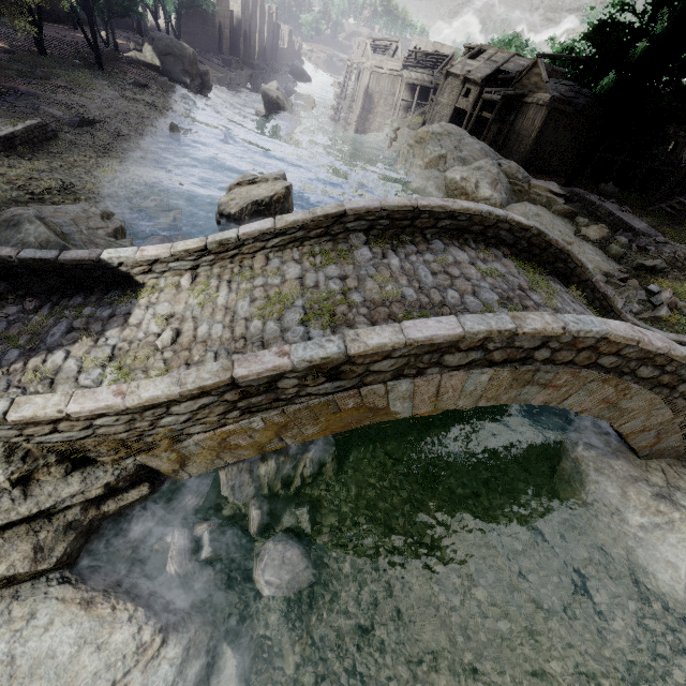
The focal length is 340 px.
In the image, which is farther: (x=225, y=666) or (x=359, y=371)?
(x=225, y=666)

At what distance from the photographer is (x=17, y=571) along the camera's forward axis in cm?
393

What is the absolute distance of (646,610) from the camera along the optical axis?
6.80 metres

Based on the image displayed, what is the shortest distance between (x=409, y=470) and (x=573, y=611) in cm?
391

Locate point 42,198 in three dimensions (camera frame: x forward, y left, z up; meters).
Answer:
(10.72, 9.40, 4.51)

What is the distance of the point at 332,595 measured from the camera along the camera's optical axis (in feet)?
19.8

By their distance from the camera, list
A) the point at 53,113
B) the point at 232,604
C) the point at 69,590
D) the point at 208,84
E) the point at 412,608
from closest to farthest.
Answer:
the point at 69,590, the point at 232,604, the point at 412,608, the point at 53,113, the point at 208,84

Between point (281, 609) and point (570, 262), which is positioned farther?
point (570, 262)

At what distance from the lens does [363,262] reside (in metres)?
6.51

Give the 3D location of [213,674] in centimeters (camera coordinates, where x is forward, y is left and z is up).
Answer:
(471, 178, -456)

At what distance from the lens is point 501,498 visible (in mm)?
8078

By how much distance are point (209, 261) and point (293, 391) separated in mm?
4085

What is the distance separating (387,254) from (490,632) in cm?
721

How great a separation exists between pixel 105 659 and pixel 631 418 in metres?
8.91

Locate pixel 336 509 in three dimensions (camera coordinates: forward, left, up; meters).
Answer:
(7.11, 0.14, -3.46)

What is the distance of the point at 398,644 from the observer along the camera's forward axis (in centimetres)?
575

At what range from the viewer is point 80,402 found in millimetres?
4320

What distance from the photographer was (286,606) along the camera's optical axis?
569 centimetres

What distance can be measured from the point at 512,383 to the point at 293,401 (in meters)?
3.26

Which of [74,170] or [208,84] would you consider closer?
[74,170]

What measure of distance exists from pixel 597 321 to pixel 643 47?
2529 cm

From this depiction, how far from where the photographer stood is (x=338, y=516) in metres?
7.03

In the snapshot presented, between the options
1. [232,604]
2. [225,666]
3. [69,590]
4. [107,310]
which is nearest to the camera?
[69,590]
